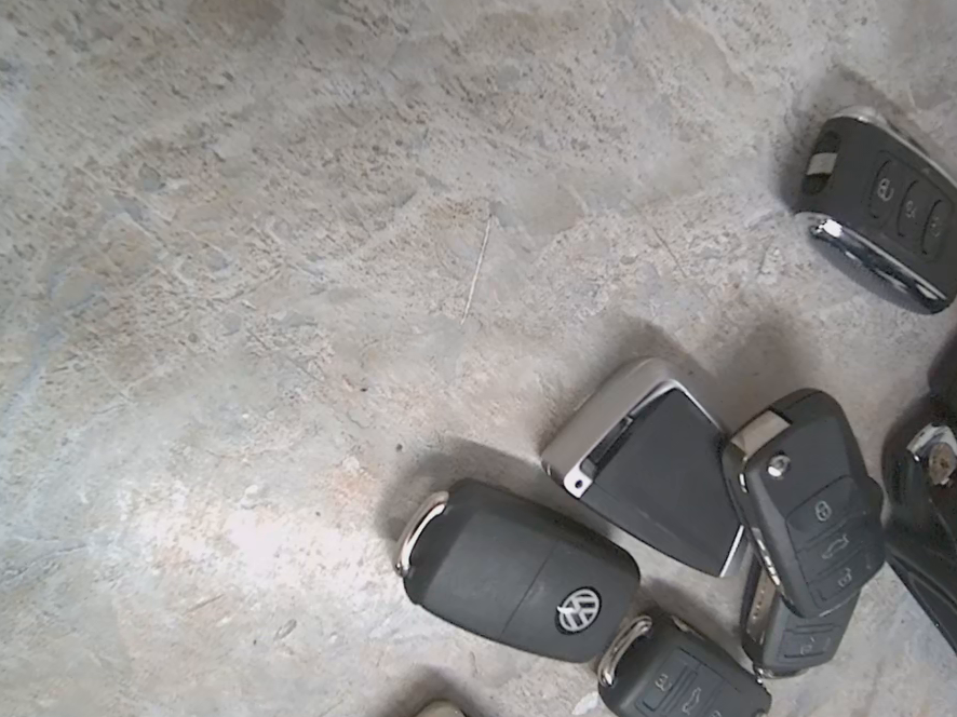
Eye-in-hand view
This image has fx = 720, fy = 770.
- 2 cm wide hole, the car key at column 501, row 565 pass or not
(Y/N)
- N
- Guess how far the car key at column 501, row 565 is from the lens.
- Its depth is about 17.4 cm.
